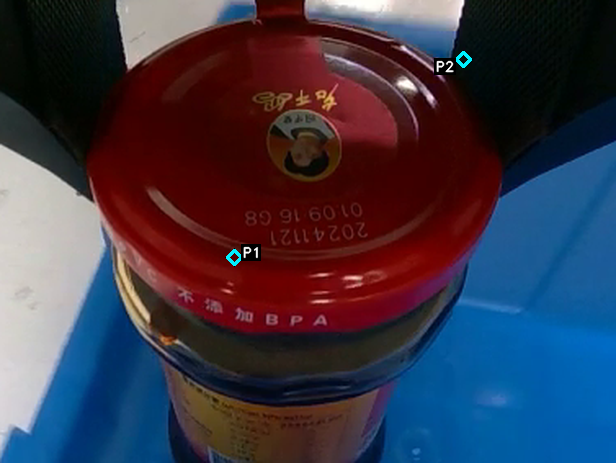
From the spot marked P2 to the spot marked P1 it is 6.9 centimetres.
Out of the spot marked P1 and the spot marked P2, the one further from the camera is the spot marked P2.
